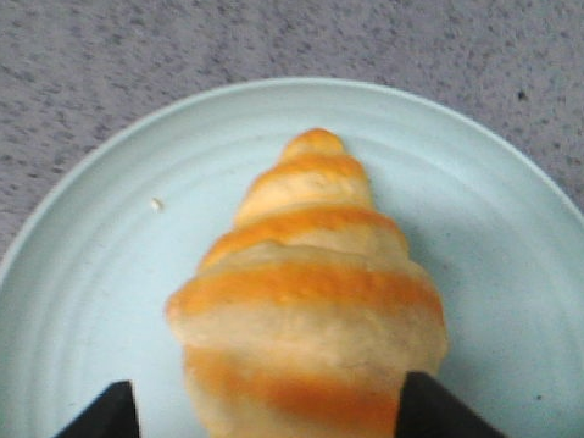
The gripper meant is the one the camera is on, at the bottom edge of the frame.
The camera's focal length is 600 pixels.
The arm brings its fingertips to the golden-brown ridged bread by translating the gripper 0.008 m right, 0.002 m up and 0.042 m forward.
